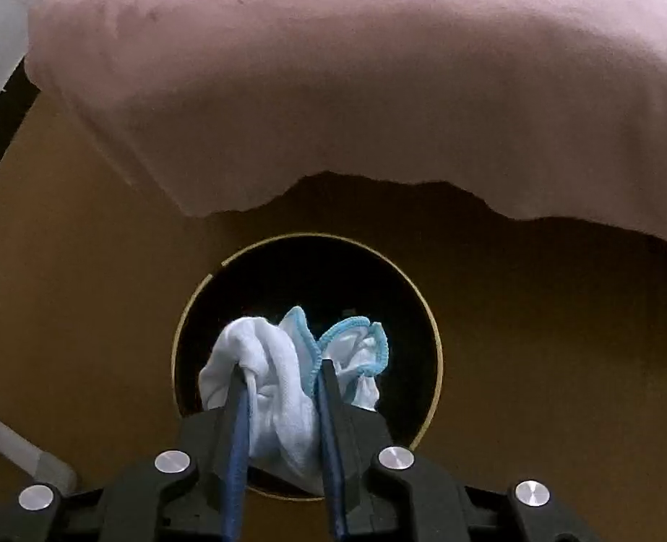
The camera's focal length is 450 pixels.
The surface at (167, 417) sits 0.602 m from the camera.
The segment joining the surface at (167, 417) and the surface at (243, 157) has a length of 0.420 m.
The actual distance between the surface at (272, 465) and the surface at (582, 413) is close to 0.601 m.
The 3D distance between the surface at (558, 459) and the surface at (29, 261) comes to 0.968 m.
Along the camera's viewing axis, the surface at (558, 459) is 0.526 m out.
